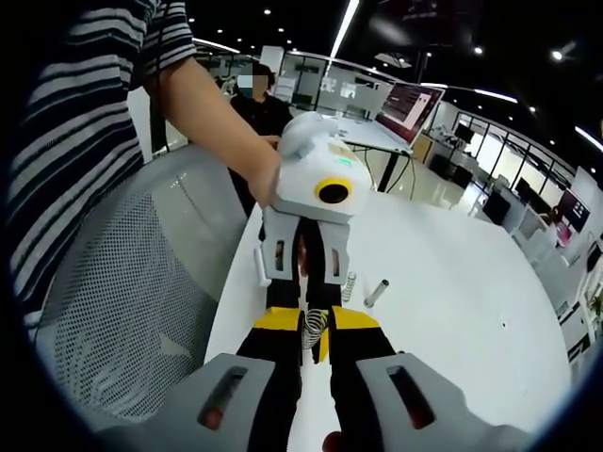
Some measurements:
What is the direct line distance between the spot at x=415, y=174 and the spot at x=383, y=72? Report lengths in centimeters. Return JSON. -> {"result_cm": 312.5}
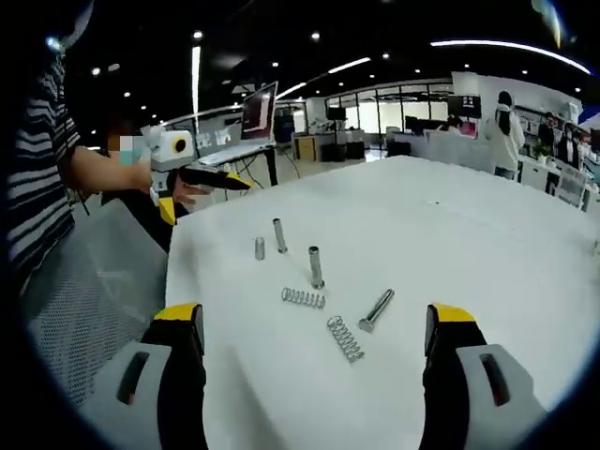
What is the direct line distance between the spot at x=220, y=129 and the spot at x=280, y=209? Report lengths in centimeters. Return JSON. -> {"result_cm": 504.9}
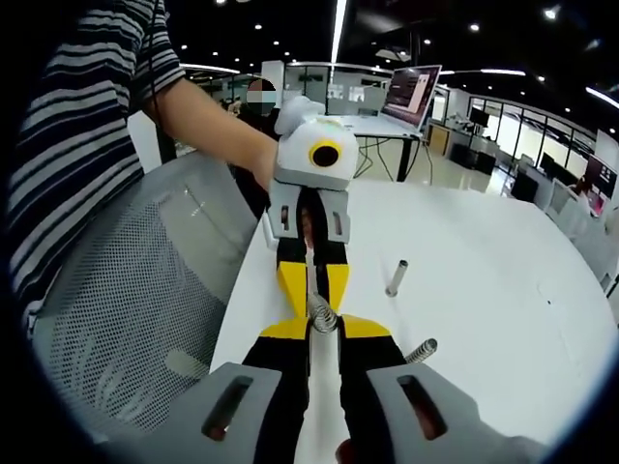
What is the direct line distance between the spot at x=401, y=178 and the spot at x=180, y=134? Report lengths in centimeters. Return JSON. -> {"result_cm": 81.0}
